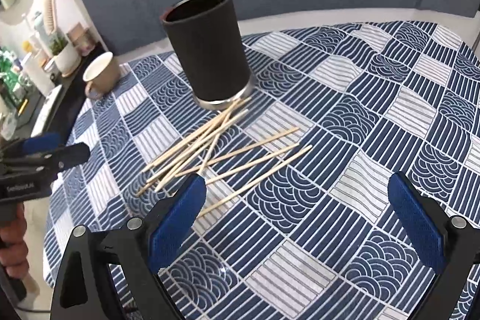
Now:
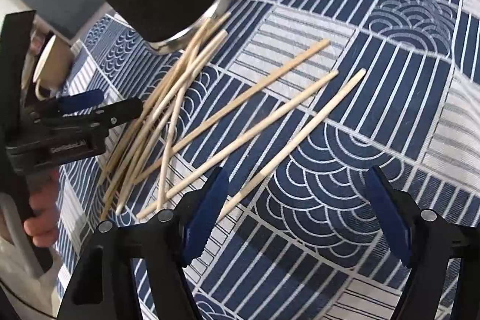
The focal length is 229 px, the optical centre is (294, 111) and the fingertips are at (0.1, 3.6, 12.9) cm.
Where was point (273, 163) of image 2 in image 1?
[259, 179]
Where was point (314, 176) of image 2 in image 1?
[277, 188]
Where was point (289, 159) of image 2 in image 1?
[267, 178]
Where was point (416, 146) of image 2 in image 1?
[329, 184]
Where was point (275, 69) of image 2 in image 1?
[269, 136]
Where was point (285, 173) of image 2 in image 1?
[264, 185]
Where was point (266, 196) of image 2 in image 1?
[252, 193]
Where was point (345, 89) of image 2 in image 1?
[300, 153]
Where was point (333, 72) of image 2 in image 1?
[297, 144]
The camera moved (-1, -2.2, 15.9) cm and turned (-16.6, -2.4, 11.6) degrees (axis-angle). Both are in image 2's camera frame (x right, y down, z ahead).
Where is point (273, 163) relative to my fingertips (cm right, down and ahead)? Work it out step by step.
Same point in image 1: (259, 179)
Lens distortion: too large to triangulate
Depth ≈ 13.4 cm
Right of the camera = (x − centre x) × depth / focal length = (273 − 294) × 13.4 / 229 = -1.2 cm
Down from the camera = (y − centre y) × depth / focal length = (163 − 111) × 13.4 / 229 = 3.0 cm
Offset = (right, down, depth) − fingertips = (-1.2, 3.0, 13.4) − (0.1, 3.6, 12.9) = (-1.3, -0.6, 0.5) cm
Between the fingers? maybe
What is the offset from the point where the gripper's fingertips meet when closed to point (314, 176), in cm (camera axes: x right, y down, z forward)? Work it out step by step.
Same point in image 1: (277, 188)
Lens distortion: too large to triangulate
Depth ≈ 12.7 cm
Right of the camera = (x − centre x) × depth / focal length = (314 − 294) × 12.7 / 229 = 1.1 cm
Down from the camera = (y − centre y) × depth / focal length = (176 − 111) × 12.7 / 229 = 3.6 cm
Offset = (right, down, depth) − fingertips = (1.1, 3.6, 12.7) − (0.1, 3.6, 12.9) = (1.0, 0.0, -0.2) cm
Between the fingers? yes
